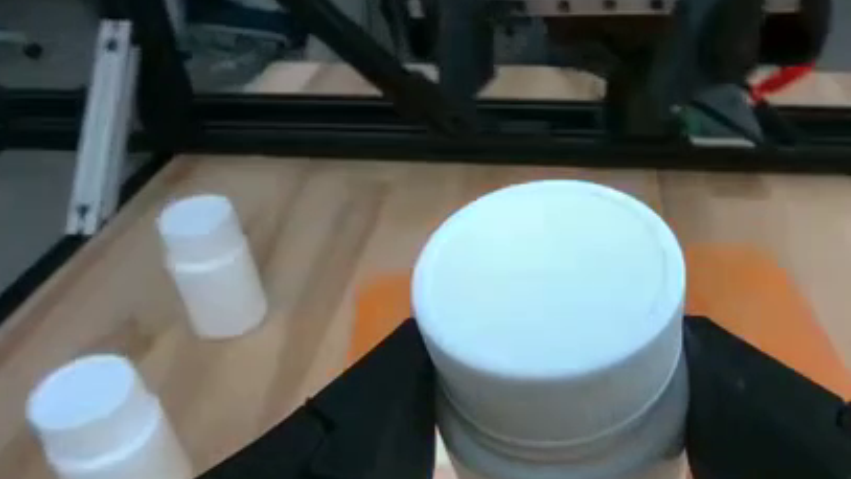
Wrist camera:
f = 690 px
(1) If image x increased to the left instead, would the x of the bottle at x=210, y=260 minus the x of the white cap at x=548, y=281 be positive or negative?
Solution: positive
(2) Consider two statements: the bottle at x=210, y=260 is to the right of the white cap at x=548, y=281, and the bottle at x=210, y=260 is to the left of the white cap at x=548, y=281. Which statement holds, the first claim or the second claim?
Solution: the second claim
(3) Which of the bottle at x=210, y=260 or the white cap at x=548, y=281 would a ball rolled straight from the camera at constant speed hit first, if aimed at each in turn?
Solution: the white cap
